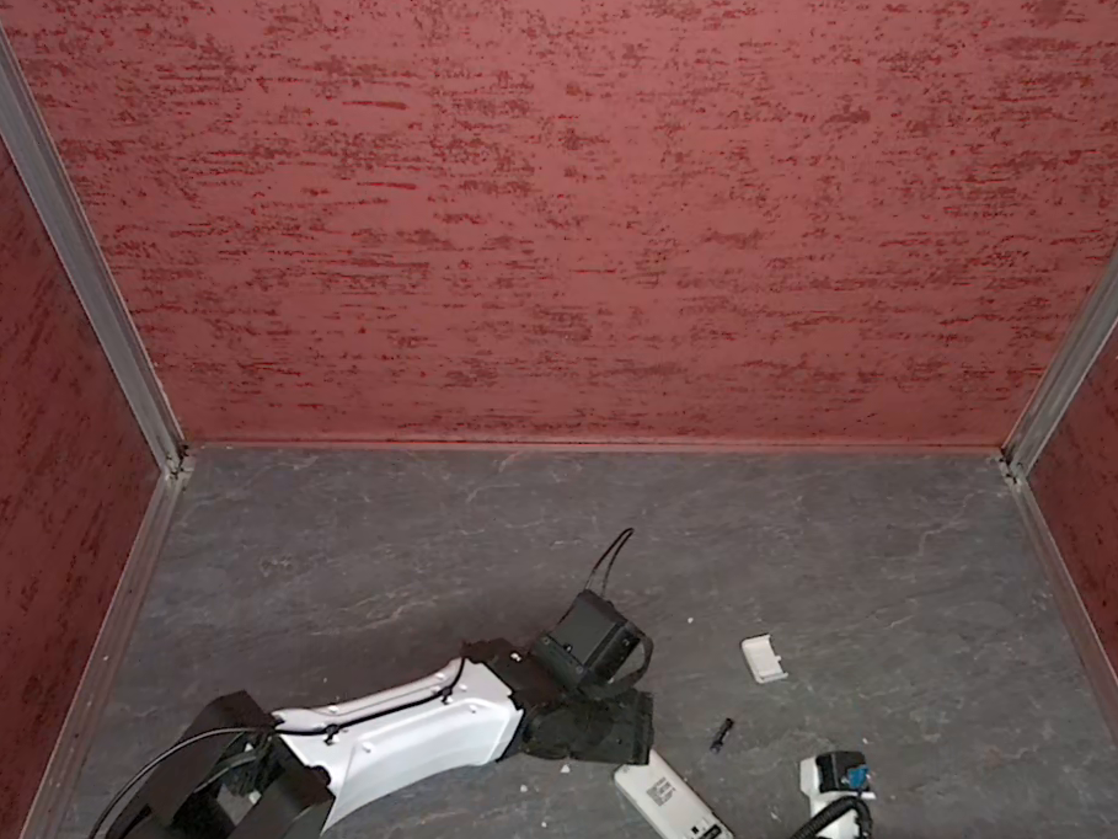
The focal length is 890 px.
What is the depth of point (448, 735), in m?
0.578
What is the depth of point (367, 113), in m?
0.906
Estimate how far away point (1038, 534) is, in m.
1.216
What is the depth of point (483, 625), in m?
1.051
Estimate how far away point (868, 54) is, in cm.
86.3
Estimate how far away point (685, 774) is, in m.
0.933
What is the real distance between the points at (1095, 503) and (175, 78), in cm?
115.4
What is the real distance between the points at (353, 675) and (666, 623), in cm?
36.8
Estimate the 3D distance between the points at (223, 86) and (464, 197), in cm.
25.9
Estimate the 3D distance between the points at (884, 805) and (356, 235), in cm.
84.9
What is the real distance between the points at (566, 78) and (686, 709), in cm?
66.6
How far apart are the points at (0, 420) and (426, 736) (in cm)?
63.5
